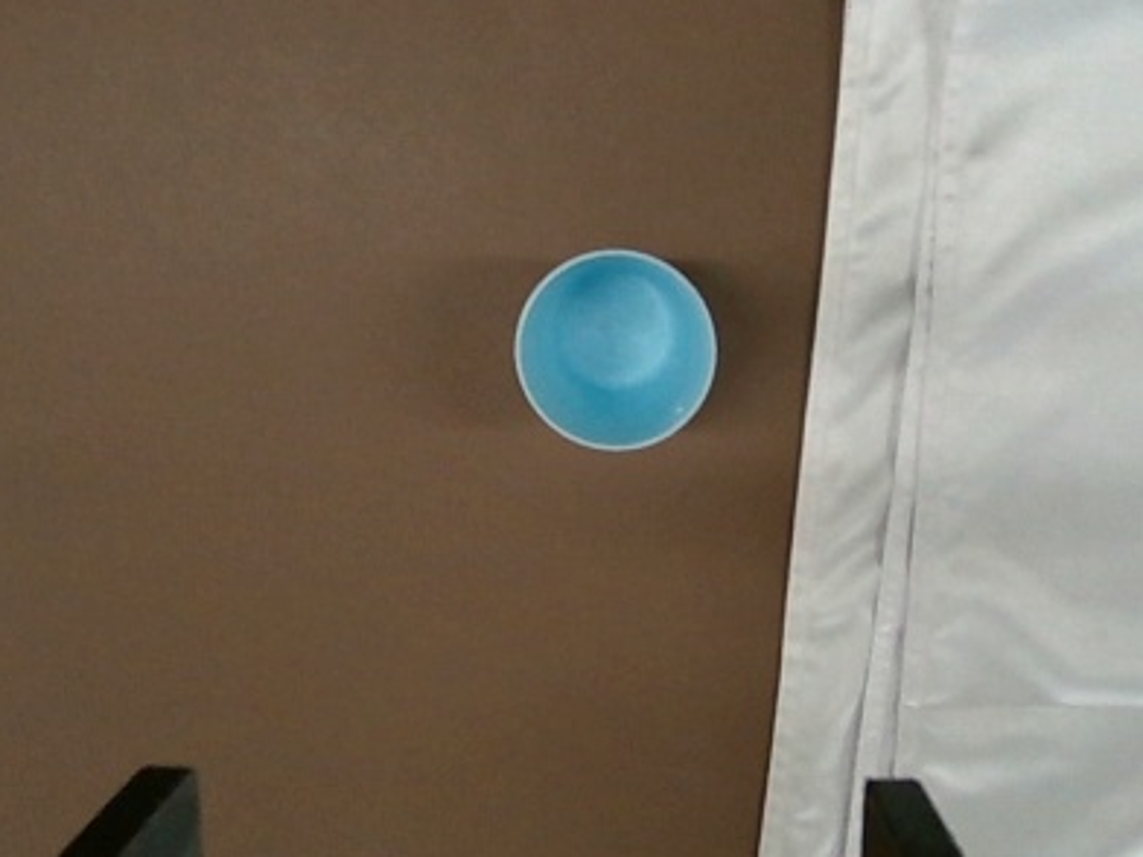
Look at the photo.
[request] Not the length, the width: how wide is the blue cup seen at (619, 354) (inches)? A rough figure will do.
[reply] 3 inches
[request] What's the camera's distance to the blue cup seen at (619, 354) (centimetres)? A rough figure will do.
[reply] 51 centimetres
